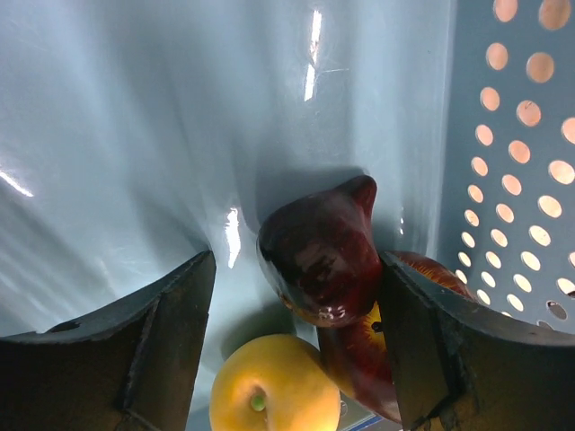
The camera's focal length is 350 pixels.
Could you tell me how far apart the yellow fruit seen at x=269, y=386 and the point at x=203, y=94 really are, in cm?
12.2 centimeters
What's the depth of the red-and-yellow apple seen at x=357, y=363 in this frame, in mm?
143 millimeters
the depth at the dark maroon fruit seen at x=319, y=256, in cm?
11.6 centimeters
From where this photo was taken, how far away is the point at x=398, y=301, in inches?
4.5 inches
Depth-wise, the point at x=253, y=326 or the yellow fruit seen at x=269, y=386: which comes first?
the yellow fruit seen at x=269, y=386
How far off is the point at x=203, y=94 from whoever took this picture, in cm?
11.0 centimeters
